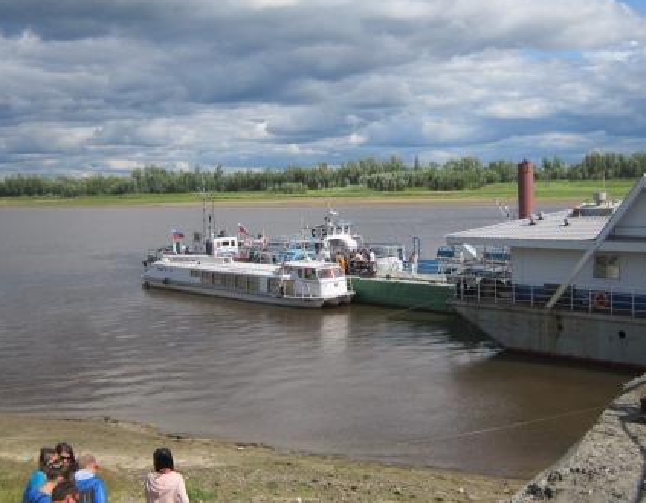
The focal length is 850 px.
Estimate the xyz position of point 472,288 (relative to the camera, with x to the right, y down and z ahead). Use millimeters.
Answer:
(5993, 1473, 34075)

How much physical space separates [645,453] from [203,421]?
16.8m

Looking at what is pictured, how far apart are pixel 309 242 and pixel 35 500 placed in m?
49.4

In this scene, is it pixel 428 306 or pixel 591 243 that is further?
pixel 428 306

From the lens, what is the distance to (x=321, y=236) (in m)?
58.1

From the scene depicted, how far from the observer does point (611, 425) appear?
1047cm

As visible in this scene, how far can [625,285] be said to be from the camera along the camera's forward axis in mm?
28296

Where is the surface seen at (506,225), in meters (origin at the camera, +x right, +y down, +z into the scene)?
(7.31, -1.03, 33.96)

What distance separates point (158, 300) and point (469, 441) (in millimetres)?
34421

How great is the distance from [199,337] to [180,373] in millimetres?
8436

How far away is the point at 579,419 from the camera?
76.8 feet

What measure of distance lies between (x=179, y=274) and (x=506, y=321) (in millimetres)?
29609

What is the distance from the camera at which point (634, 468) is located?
891 cm

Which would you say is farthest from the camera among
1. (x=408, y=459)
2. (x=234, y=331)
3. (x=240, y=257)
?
(x=240, y=257)

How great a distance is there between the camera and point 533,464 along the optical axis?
64.0 feet

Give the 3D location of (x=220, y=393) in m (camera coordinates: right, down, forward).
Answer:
(-3.32, 4.62, 27.70)

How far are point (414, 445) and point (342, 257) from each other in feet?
104

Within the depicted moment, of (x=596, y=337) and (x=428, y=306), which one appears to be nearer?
(x=596, y=337)

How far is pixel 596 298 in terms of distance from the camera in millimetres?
28846

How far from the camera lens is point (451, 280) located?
3630 centimetres

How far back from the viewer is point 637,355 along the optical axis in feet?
90.0

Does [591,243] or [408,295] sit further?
[408,295]

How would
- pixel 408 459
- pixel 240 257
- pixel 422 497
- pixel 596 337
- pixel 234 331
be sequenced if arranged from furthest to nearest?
pixel 240 257
pixel 234 331
pixel 596 337
pixel 408 459
pixel 422 497
